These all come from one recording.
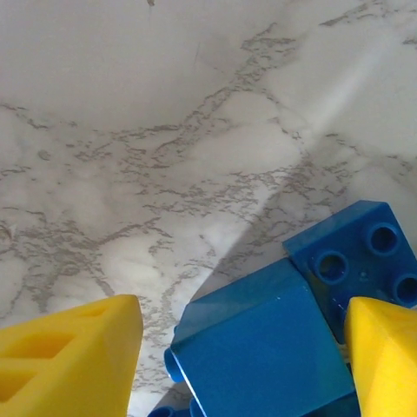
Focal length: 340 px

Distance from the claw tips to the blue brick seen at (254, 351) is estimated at 1.3 centimetres.
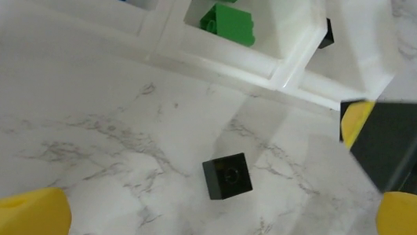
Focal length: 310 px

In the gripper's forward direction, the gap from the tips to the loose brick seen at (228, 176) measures 12.1 centimetres.
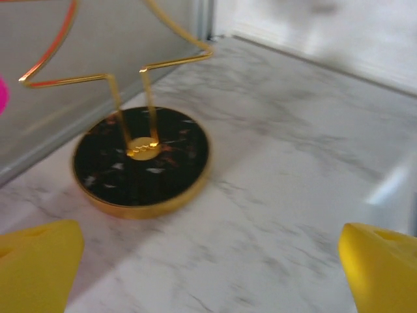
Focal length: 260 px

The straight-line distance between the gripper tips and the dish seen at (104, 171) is 20.2 centimetres.
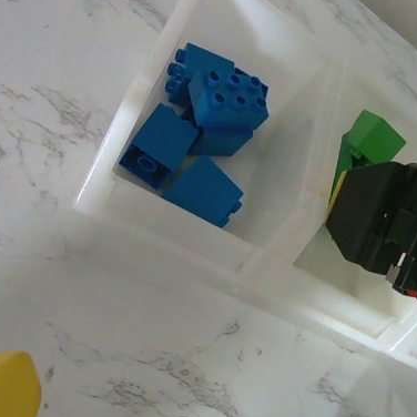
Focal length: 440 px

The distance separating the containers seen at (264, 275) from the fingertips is 18.1 centimetres.
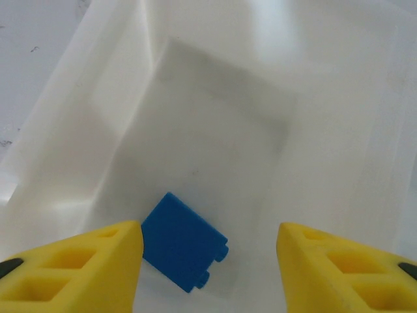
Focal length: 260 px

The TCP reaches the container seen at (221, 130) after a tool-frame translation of 0.7 centimetres to the right, 0.4 centimetres up and 8.7 centimetres forward.
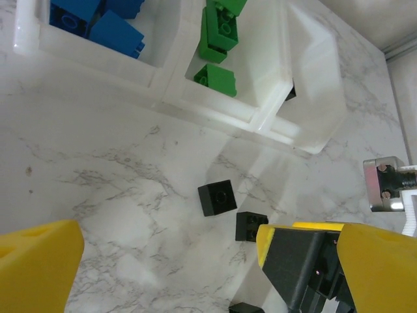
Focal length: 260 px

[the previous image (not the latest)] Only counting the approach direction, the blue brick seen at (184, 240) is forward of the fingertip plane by 1.9 centimetres.
